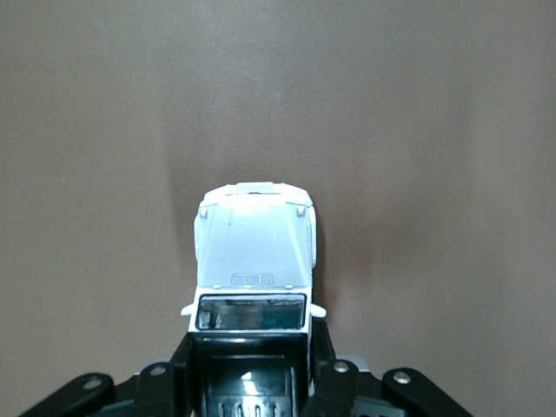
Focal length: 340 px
Operator: dist the point at (x=43, y=257) to the jeep @ (x=254, y=252)?
A) 3.2 inches B) 2.1 inches C) 4.9 inches D) 7.3 inches
Robot: C
Operator: Estimate the distance from the camera to the jeep @ (x=254, y=252).
A) 5.0 inches B) 1.3 inches C) 3.2 inches D) 2.1 inches
Robot: A
Operator: Tell me the distance between the point at (x=12, y=231) and the point at (x=361, y=361).
A) 7.4 inches B) 11.0 inches
Robot: A
Operator: What is the distance between the camera and the point at (x=43, y=257)?
A) 6.8 inches B) 11.2 inches
Robot: A
Operator: distance between the point at (x=380, y=106) and the point at (x=62, y=117)?
A) 12.0 inches B) 6.0 inches
Robot: B
